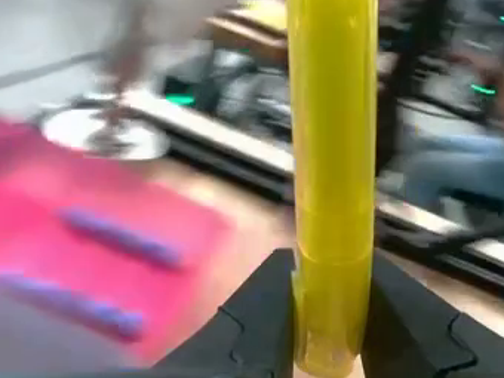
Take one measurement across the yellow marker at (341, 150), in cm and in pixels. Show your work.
Physical span ≈ 1.2 cm
Edges: (294, 150), (375, 150)
Apparent span = 375 - 294 = 81 px
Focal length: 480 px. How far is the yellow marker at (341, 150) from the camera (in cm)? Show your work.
Depth = focal length · physical span / apparent span = 480 · 1.2 / 81 = 7.1 cm
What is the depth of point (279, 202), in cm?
65.4
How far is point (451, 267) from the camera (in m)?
0.649
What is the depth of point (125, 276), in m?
0.427
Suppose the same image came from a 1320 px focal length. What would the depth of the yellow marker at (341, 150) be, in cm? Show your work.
Depth = focal length · physical span / apparent span = 1320 · 1.2 / 81 = 19.6 cm
